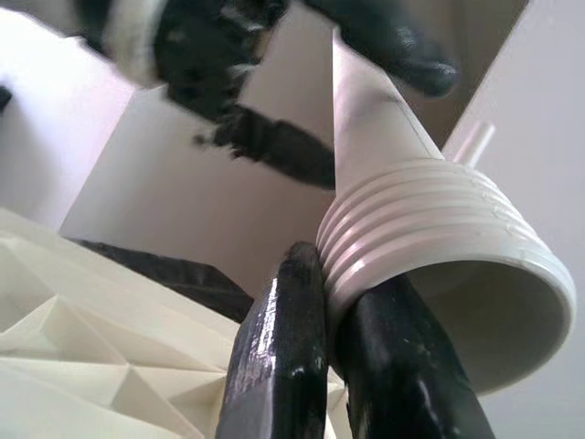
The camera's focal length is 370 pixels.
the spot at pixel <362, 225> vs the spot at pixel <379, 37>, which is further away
The spot at pixel <379, 37>

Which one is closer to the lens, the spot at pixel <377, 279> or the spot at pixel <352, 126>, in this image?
The spot at pixel <377, 279>

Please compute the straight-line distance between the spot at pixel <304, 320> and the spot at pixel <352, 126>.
About 0.093 m

